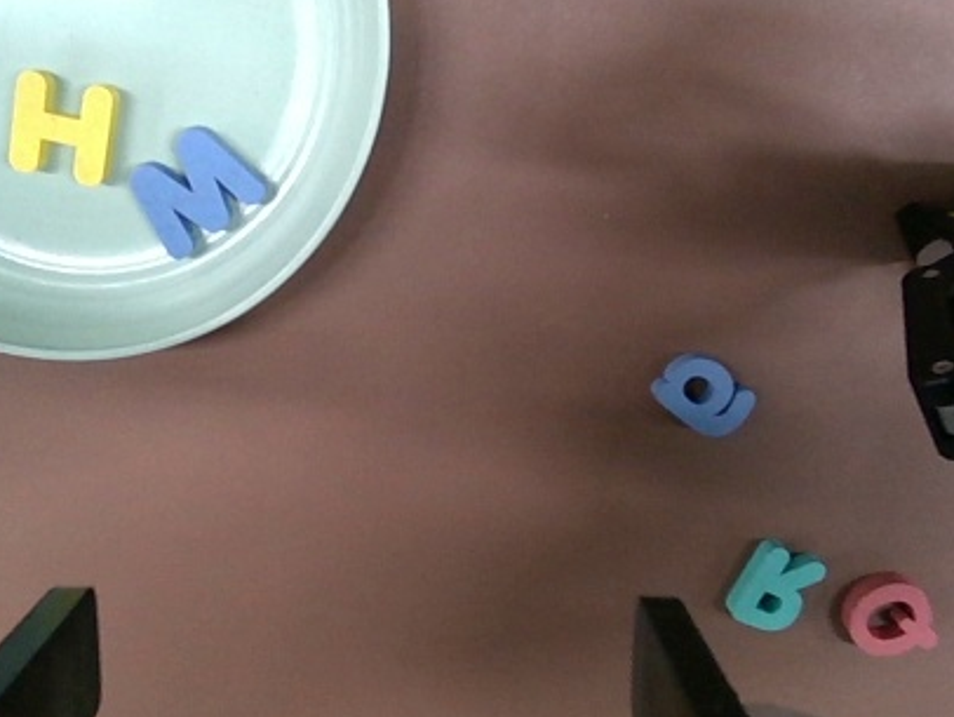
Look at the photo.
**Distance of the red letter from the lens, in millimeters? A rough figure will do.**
354 millimeters.

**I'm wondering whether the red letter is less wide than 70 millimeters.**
Yes.

